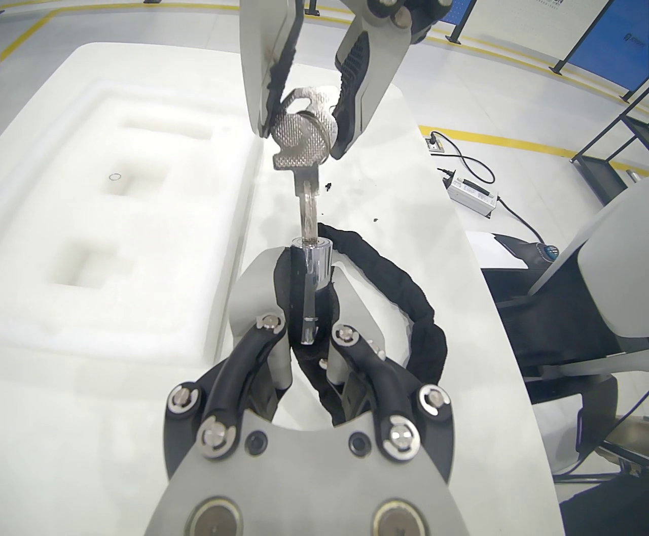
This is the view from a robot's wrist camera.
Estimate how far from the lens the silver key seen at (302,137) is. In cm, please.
9.0
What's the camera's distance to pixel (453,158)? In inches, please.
55.2
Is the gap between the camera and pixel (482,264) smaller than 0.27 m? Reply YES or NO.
NO
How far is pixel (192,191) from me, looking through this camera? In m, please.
0.226
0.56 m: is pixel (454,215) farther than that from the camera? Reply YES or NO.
NO
